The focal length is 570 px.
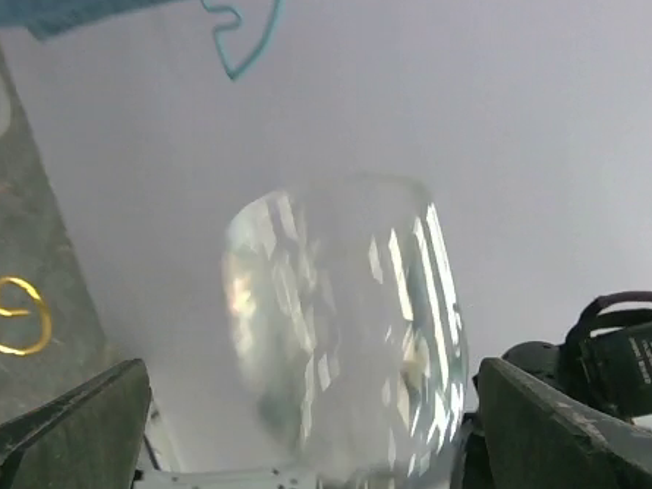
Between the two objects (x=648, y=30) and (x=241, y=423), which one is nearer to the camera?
(x=648, y=30)

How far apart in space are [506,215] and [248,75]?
40.1cm

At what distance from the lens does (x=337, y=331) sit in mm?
185

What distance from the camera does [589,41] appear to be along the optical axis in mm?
727

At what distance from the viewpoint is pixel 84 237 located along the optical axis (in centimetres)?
86.9

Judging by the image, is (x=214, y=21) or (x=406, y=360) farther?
(x=214, y=21)

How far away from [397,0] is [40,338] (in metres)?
0.624

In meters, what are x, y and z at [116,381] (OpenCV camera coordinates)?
(-0.044, 0.029, 0.119)

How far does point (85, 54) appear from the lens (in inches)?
32.07

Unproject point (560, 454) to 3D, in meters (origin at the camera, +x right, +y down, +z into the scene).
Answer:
(0.038, 0.034, 0.091)

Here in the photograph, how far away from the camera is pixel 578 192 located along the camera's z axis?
2.534 feet

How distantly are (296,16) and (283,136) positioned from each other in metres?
0.155

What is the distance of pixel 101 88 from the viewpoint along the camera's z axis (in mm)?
822

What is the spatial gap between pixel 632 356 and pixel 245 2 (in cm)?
64.7

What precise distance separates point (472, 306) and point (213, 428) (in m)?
0.467

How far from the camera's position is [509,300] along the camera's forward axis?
81.9 centimetres

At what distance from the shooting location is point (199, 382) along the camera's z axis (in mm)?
914

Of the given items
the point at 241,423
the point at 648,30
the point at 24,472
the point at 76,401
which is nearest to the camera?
the point at 24,472

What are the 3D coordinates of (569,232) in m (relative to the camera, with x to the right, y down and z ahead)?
(0.332, -0.016, 0.786)

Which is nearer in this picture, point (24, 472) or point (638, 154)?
point (24, 472)

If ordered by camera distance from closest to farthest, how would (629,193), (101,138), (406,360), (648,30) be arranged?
(406,360)
(648,30)
(629,193)
(101,138)

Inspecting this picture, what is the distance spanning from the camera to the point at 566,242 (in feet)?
2.591

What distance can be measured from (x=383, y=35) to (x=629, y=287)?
481 mm
